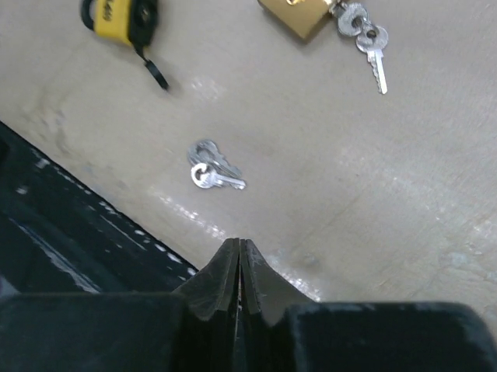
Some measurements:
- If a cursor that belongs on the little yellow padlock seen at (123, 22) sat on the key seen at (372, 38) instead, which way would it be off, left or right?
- right
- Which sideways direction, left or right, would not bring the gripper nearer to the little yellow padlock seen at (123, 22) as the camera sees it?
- right
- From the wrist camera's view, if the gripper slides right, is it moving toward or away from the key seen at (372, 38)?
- toward
